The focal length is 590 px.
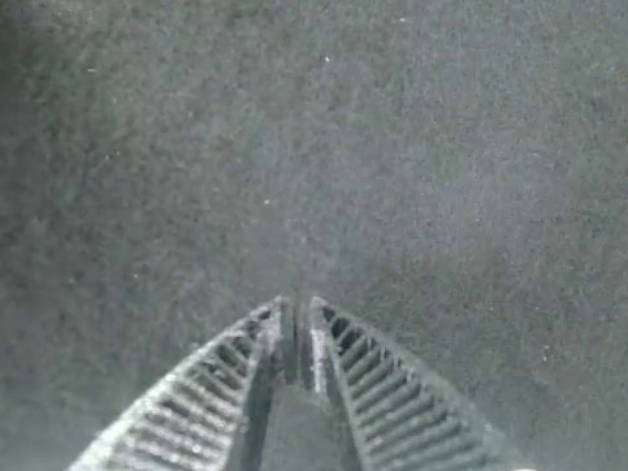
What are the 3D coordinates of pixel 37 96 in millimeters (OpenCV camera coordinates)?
(-69, -35, 152)

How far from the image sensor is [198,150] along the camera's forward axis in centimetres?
15.7

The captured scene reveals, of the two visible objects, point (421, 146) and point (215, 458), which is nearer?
point (215, 458)

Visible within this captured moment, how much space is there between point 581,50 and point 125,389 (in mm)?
160

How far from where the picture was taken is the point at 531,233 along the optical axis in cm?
17.0

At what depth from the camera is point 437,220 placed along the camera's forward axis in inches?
6.52

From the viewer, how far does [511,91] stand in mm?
169

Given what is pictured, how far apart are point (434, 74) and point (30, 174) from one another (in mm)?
110

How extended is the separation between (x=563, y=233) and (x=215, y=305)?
102 millimetres

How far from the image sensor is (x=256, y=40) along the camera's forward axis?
6.28 inches

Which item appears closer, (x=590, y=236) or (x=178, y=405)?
(x=178, y=405)

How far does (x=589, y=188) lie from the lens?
17.3cm

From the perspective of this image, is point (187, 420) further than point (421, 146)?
No

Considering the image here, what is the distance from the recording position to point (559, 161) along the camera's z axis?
0.17 metres

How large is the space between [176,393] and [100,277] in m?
0.06

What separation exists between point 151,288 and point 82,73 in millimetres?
57

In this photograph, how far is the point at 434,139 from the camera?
0.544ft

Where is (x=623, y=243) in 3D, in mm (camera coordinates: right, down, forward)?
(93, 3, 174)

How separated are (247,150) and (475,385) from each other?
92 mm

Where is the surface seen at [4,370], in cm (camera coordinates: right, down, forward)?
(-7.6, 3.3, 15.0)

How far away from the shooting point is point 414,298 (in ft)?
0.54
